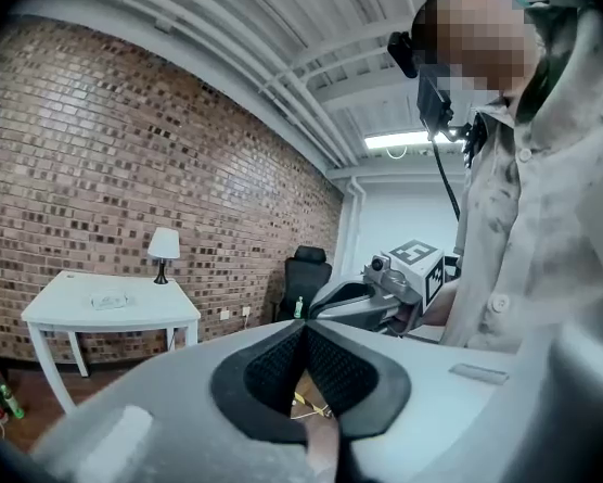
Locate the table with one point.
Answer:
(82, 318)

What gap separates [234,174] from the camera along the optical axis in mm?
1314

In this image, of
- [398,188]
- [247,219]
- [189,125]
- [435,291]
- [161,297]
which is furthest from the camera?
[398,188]

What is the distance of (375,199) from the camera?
2626 millimetres

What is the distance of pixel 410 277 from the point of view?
0.610ft

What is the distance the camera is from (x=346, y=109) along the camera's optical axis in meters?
1.674

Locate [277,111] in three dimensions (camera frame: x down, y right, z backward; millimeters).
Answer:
(-1453, -268, -1537)

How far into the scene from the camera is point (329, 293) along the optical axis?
209mm

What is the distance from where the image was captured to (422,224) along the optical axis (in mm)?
2199

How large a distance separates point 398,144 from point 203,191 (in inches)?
74.85

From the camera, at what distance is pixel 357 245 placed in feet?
8.724

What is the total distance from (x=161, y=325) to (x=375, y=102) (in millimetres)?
2643

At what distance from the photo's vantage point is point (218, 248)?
128.7 cm

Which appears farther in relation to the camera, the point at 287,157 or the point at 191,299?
the point at 287,157

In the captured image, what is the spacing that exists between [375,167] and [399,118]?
761 mm

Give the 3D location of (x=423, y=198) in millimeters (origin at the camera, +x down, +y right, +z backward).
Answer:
(-697, 1948, -2233)

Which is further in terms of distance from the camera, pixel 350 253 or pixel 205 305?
pixel 350 253

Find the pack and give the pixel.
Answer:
(112, 301)

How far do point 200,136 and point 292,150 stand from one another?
1.106 m
